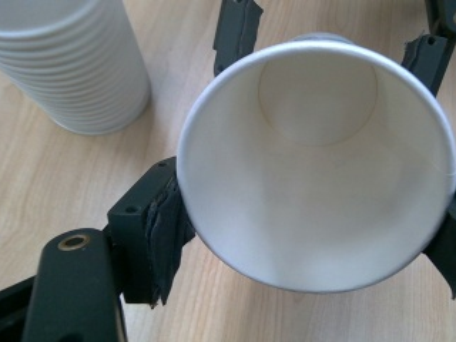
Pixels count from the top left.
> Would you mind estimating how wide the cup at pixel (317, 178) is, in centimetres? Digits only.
6.9
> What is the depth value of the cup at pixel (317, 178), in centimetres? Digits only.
12.9
